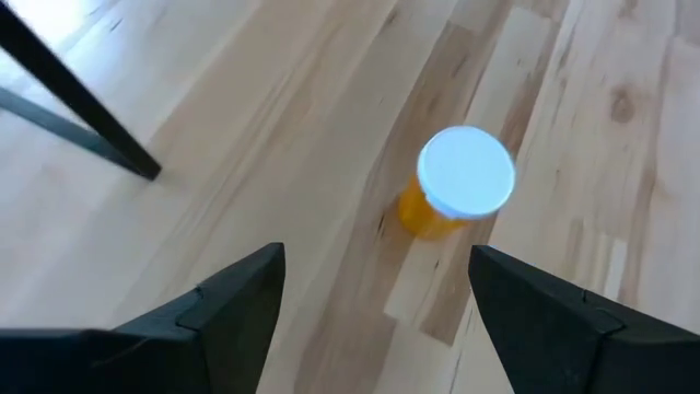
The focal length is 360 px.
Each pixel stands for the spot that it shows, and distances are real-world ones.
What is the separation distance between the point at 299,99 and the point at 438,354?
18.6 centimetres

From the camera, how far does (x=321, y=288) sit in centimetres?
20.8

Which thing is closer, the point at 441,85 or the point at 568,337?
the point at 568,337

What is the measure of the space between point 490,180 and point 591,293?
0.09 m

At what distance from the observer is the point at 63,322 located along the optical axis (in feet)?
0.62

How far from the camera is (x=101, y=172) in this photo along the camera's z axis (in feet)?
0.71

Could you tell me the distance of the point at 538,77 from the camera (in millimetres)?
274

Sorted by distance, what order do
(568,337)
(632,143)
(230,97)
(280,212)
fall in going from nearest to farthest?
(568,337), (280,212), (230,97), (632,143)

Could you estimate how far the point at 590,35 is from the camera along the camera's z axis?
293 mm

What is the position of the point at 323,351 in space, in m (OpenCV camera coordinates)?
(-0.016, 0.085, 0.197)

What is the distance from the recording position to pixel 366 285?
21.1 centimetres

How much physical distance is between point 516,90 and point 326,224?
7.02 inches

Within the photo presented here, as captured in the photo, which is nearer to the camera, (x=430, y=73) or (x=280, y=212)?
(x=280, y=212)

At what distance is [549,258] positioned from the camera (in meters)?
0.23

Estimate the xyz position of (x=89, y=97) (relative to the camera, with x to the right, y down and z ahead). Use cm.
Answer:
(-11.0, -4.3, 14.6)

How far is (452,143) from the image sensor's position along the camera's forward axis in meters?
0.17

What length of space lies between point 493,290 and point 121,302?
197 mm

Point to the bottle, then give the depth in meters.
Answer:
[464, 181], 0.160 meters
